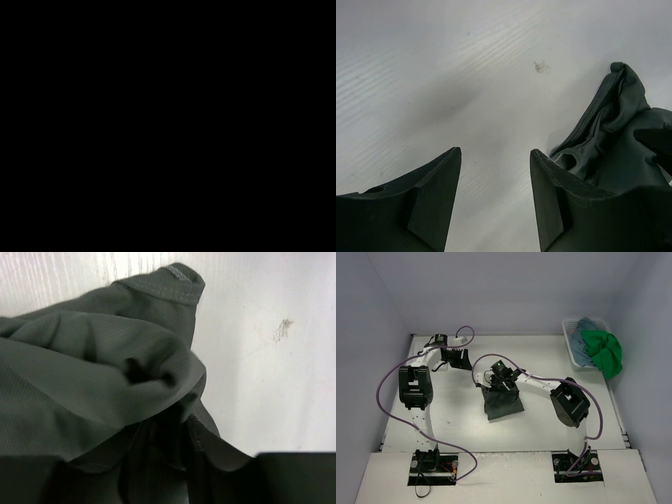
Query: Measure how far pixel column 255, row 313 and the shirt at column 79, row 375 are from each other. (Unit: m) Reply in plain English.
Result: From pixel column 255, row 313 to the shirt at column 79, row 375 it is 0.147 meters.
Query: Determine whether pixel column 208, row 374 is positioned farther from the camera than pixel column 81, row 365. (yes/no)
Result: yes
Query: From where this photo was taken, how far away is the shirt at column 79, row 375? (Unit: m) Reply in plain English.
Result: The shirt at column 79, row 375 lies at roughly 0.124 meters from the camera.
